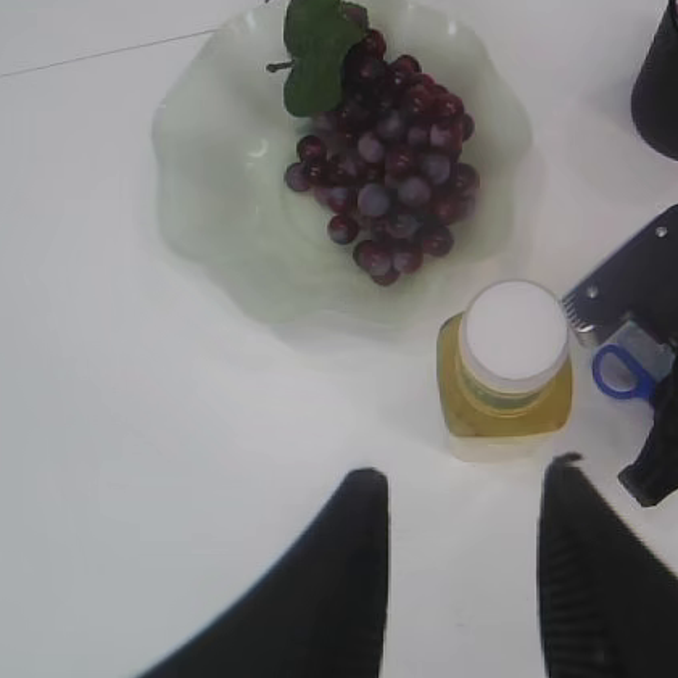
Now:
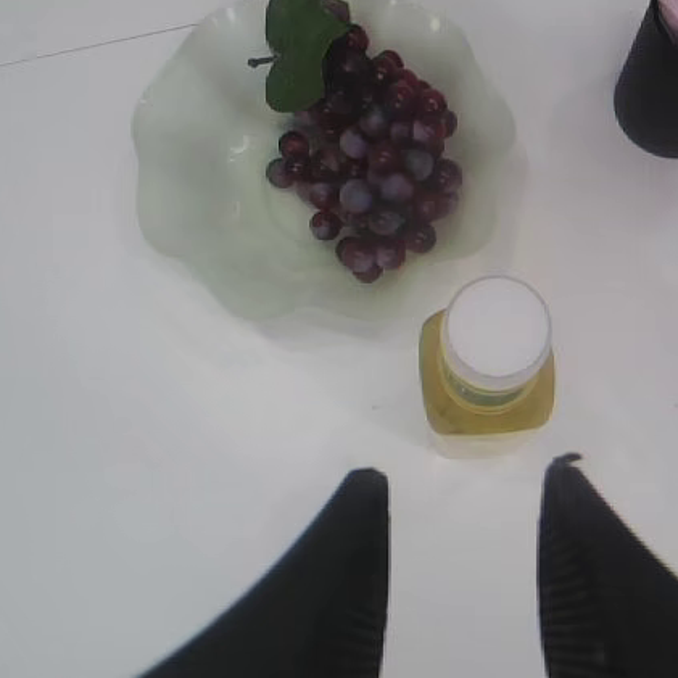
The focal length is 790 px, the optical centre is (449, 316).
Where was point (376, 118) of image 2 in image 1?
[393, 122]
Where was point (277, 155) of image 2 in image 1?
[295, 159]
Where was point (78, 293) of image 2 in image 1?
[98, 296]
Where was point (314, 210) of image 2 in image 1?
[332, 214]
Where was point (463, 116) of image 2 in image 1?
[480, 120]
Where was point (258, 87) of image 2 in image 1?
[277, 92]
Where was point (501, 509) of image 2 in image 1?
[517, 513]
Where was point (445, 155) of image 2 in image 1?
[462, 159]
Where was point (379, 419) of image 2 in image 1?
[395, 422]
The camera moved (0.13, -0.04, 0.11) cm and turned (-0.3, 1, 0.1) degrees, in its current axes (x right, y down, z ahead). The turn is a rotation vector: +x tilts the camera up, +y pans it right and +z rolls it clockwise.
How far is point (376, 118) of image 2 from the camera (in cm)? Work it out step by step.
Match in image 1: (393, 122)
Lens distortion: small
Without the rotation = (393, 122) rotated by (0.3, -1, -0.1) degrees = (379, 117)
Disparity in x = 379 - 376 = 3 px, too small to triangulate
Depth by eye ≈ 44.5 cm
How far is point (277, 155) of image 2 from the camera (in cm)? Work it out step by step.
Match in image 1: (295, 159)
Lens distortion: small
Without the rotation = (295, 159) rotated by (0.3, -1, -0.1) degrees = (280, 154)
Disparity in x = 280 - 277 = 3 px, too small to triangulate
Depth by eye ≈ 51.0 cm
